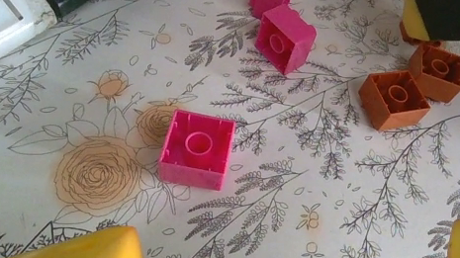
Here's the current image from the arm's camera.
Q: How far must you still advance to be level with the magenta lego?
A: 9.2 centimeters
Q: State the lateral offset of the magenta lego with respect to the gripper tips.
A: 4.6 centimeters left
